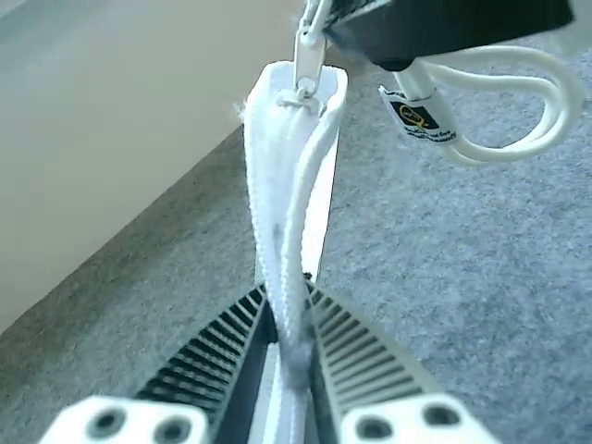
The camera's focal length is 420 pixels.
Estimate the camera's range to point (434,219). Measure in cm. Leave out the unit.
34.9

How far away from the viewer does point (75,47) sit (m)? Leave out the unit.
0.433

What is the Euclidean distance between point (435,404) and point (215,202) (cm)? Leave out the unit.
43.2

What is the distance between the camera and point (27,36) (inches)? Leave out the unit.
16.0

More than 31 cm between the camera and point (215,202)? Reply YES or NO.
YES

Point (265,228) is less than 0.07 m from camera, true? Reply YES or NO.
NO

